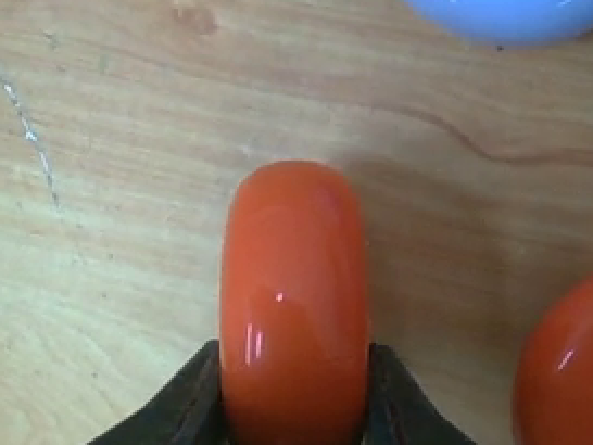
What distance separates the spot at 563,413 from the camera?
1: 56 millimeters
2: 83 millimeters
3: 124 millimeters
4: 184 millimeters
3
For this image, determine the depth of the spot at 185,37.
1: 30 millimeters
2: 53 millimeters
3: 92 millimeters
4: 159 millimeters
4
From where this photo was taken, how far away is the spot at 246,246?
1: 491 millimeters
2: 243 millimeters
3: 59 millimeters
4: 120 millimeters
4
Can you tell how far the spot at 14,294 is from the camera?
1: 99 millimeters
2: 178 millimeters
2
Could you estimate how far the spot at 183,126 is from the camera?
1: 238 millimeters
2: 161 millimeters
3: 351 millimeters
2
